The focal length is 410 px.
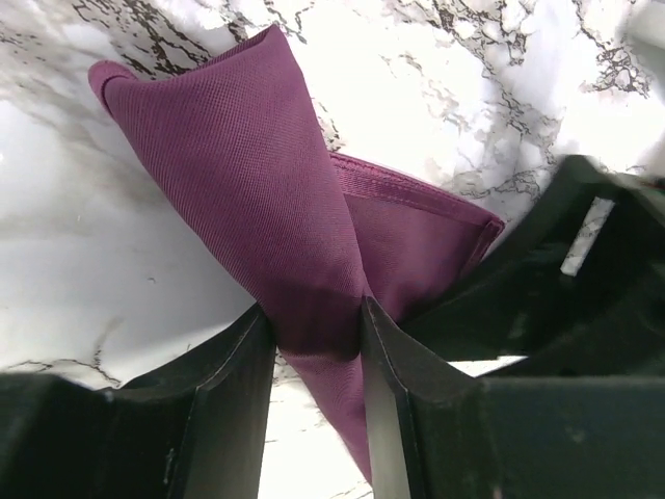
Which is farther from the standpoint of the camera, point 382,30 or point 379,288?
point 379,288

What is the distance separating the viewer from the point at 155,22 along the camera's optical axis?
0.09m

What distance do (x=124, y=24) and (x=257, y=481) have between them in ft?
0.38

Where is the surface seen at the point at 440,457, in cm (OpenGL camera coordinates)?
(1.2, -2.3, -4.6)

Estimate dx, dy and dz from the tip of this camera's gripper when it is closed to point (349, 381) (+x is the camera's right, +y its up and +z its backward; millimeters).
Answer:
(12, -31, -12)

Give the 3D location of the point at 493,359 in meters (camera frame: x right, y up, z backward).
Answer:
(0.077, -0.051, -0.198)

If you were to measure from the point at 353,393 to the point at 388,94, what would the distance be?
11.6cm

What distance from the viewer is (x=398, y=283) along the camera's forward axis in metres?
0.18

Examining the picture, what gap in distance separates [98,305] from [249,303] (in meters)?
0.05

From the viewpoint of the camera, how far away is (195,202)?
10.8cm

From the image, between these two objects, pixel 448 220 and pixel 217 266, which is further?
pixel 448 220

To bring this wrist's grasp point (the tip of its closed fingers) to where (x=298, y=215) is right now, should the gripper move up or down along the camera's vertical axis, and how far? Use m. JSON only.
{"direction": "up", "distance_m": 0.030}

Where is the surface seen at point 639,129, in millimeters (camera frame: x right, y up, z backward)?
(183, 75, -242)

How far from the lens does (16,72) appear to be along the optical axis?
0.279 feet

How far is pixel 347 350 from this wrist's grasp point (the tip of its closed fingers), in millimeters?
20

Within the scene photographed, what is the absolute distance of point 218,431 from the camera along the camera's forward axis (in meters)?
0.07

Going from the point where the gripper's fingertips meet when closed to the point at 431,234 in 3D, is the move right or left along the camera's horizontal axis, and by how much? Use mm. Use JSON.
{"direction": "right", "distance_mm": 49}

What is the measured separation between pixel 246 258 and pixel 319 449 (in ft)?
0.48

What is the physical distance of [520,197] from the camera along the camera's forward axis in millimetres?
207

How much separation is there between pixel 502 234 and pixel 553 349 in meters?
0.09

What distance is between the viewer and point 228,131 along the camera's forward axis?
99 mm

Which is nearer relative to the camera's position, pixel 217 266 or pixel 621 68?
pixel 217 266

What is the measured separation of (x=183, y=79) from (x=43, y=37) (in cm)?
2.8

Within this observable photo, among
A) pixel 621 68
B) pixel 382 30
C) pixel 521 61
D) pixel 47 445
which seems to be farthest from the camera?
pixel 621 68

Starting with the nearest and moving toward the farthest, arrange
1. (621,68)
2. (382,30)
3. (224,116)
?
(224,116) < (382,30) < (621,68)

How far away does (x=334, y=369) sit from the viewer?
0.15 metres

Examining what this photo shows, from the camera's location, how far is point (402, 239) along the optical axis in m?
0.17
